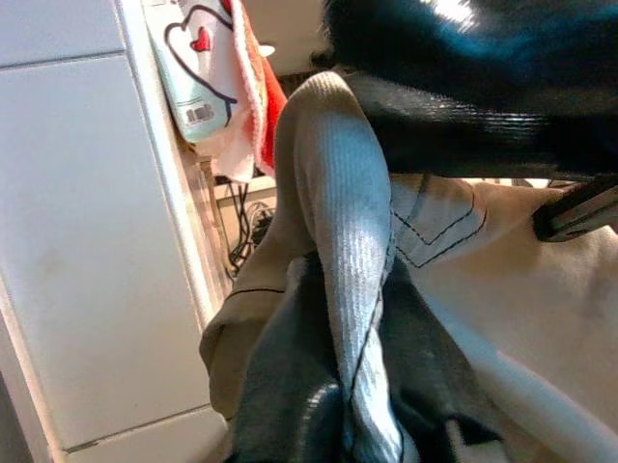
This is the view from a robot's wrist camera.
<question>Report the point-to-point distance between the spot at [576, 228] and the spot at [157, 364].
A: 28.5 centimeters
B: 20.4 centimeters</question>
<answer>A</answer>
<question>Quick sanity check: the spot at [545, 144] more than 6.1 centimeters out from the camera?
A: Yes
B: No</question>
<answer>A</answer>
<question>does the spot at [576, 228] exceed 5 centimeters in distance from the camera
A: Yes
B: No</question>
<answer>A</answer>
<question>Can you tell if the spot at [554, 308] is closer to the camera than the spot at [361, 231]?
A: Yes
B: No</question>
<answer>B</answer>
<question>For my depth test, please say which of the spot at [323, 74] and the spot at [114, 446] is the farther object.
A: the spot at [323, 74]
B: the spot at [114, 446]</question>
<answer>B</answer>
